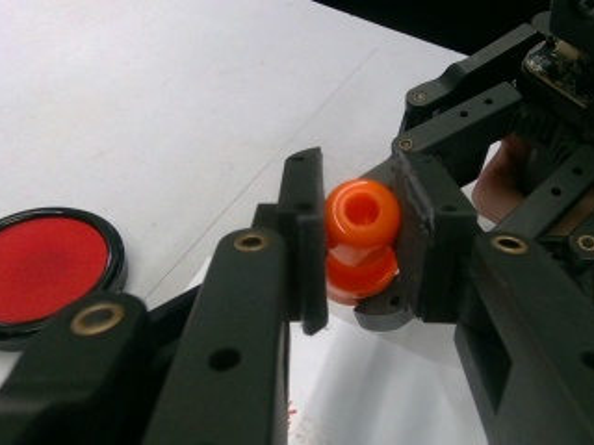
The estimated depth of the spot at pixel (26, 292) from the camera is 0.177 meters.
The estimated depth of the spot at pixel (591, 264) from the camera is 0.107 meters.
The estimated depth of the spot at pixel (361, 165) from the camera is 0.276 meters.
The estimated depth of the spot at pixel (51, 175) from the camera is 0.237 meters.
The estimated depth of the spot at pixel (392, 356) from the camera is 0.187 meters.
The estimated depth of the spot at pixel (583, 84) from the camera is 0.121 meters.
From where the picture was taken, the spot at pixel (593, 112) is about 0.115 meters away.
